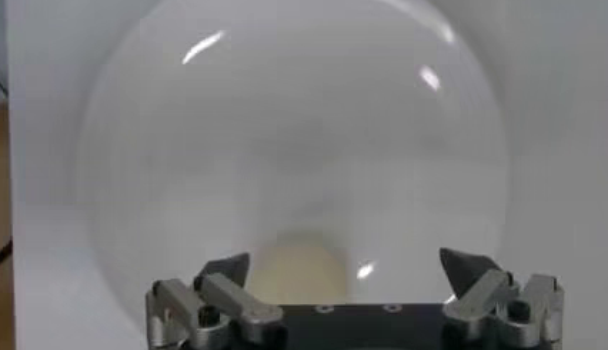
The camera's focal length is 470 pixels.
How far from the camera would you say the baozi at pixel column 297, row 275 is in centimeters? 36.7 cm
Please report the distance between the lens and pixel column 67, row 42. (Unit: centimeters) 33.8 cm
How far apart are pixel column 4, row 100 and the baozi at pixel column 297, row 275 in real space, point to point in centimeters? 76.7 cm
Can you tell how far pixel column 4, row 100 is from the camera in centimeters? 87.0 cm
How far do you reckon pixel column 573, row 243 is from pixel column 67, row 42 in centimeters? 43.1 cm
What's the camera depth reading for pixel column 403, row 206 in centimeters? 37.1 cm
